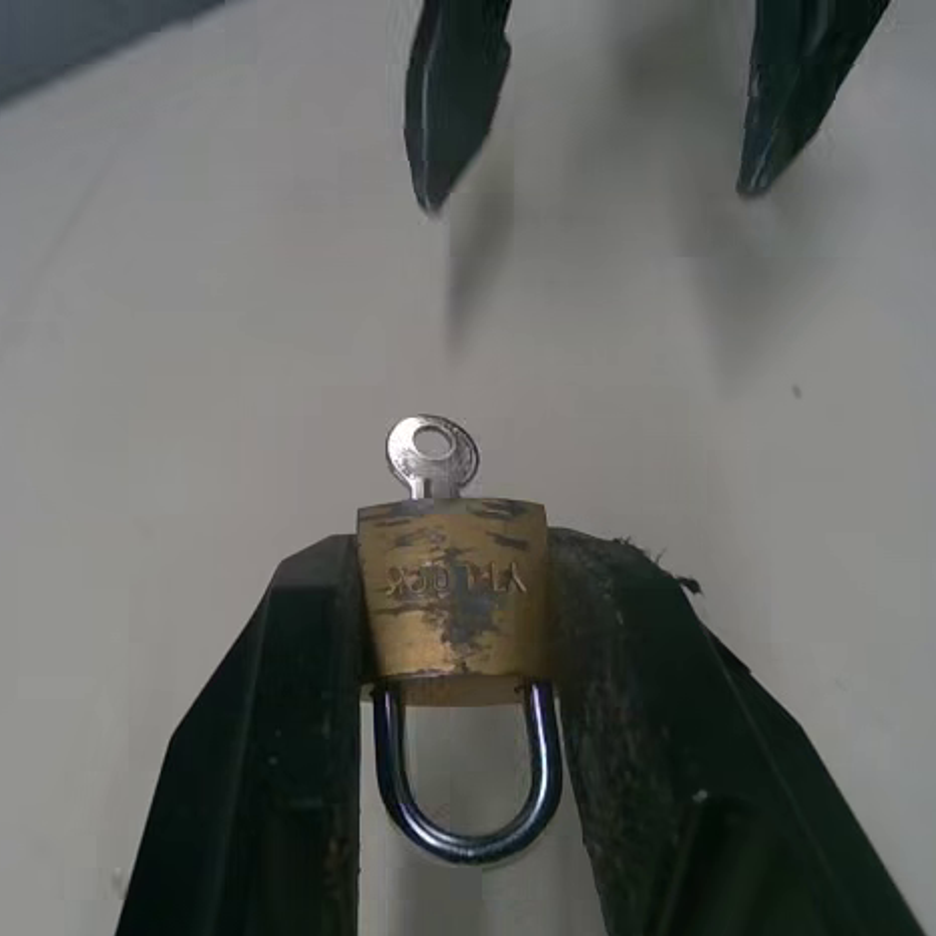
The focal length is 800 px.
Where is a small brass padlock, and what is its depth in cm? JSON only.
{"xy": [454, 571], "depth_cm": 8.6}
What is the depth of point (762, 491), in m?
0.15
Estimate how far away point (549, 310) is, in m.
0.20
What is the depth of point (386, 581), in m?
0.09
